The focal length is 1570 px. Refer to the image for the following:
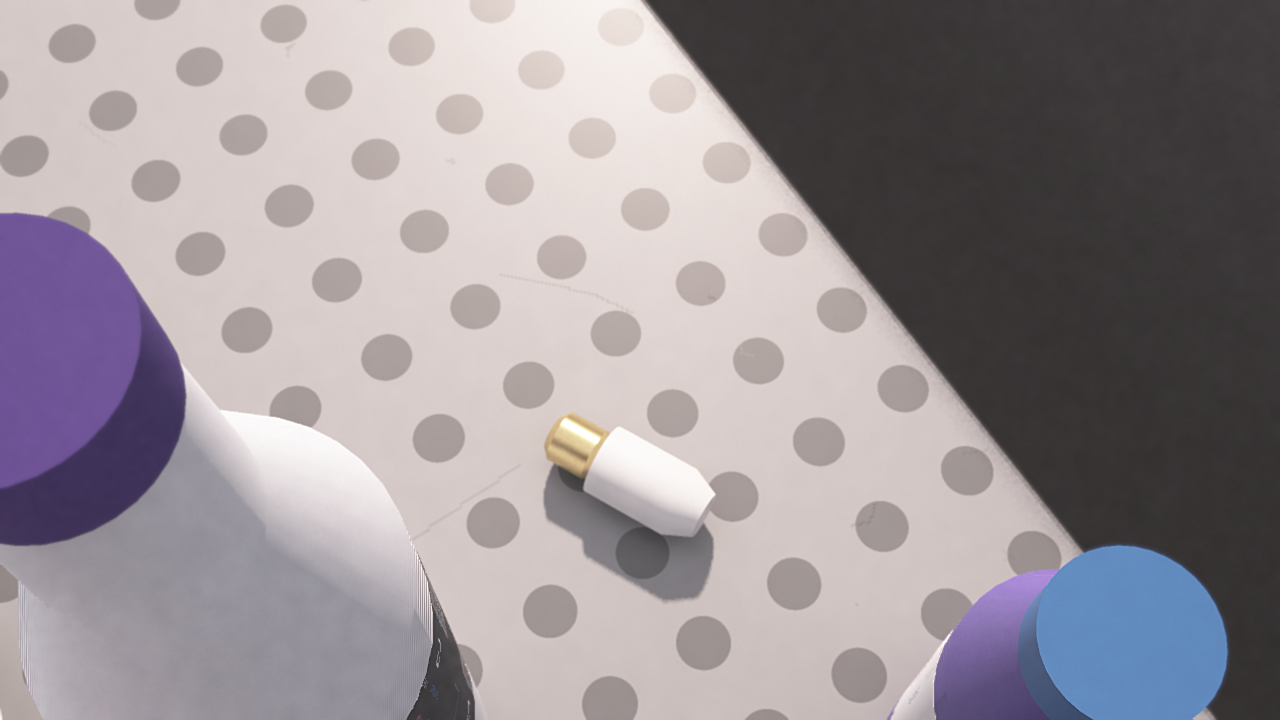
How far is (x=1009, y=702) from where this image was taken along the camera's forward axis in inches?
10.44

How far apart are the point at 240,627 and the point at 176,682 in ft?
0.04

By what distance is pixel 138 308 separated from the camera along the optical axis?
0.507ft

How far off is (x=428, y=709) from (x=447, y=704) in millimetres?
18

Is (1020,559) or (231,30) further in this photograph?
(231,30)

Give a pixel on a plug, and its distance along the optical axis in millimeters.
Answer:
(631, 475), 374 millimeters

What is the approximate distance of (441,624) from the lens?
0.27 metres

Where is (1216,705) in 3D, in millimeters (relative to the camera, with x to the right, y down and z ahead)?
(229, 137, 621)

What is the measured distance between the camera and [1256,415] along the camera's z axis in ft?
1.60

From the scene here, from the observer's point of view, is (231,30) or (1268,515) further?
(1268,515)

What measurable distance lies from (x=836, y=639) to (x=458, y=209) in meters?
0.15

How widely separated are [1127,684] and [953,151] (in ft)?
1.16

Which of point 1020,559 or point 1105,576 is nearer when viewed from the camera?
point 1105,576

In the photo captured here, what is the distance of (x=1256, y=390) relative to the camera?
1.579ft

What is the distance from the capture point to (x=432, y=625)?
0.26 m

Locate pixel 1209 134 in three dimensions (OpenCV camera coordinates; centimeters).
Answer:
(15.8, -6.3, 43.6)

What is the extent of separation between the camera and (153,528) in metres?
0.17

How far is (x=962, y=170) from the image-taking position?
573 millimetres
